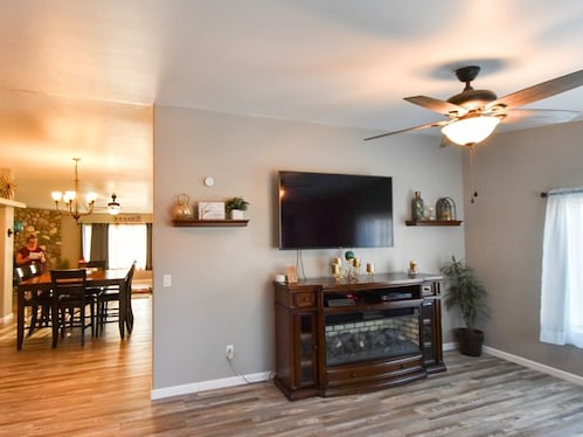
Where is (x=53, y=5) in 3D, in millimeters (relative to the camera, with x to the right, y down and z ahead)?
(-1231, -1099, 1687)

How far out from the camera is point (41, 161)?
4.98 m

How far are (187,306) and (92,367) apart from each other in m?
1.66

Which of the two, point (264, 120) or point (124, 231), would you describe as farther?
point (124, 231)

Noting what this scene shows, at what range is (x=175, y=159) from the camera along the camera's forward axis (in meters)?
3.21

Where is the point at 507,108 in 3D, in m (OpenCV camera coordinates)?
(1.39, -0.72, 2.38)

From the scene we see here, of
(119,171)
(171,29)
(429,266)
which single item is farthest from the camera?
(119,171)

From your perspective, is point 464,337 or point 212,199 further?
point 464,337

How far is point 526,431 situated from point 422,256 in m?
2.02

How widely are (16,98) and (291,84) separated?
234cm

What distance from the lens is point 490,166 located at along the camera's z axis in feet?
14.6

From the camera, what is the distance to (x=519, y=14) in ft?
6.49

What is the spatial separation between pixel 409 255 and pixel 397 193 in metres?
0.76

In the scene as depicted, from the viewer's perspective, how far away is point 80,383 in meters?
3.34

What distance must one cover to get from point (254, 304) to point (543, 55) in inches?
119

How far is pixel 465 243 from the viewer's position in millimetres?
4697

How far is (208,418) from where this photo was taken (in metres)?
2.75

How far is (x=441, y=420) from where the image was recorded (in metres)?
2.85

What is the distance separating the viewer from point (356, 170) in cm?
405

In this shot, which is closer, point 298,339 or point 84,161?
point 298,339

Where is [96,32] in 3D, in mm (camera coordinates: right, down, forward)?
(-1149, -1094, 1944)

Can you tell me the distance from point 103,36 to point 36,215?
9619 millimetres

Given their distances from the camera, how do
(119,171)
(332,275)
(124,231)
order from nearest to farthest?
(332,275) → (119,171) → (124,231)
